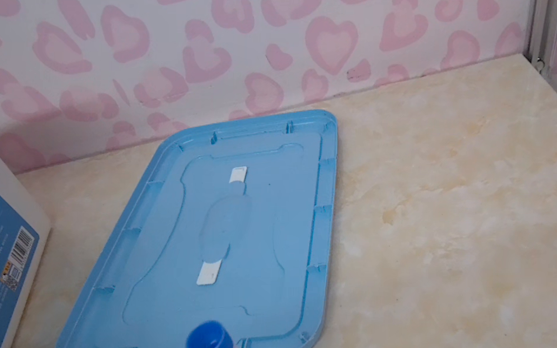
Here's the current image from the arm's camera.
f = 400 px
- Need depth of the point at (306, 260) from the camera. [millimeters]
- 371 millimeters
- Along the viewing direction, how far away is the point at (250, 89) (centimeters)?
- 63.1 centimeters
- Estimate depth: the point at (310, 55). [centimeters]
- 59.8 centimeters
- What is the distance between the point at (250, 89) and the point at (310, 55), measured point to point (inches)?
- 4.0 inches
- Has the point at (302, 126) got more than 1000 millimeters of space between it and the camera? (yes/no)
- no
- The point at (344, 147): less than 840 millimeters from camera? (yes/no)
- yes
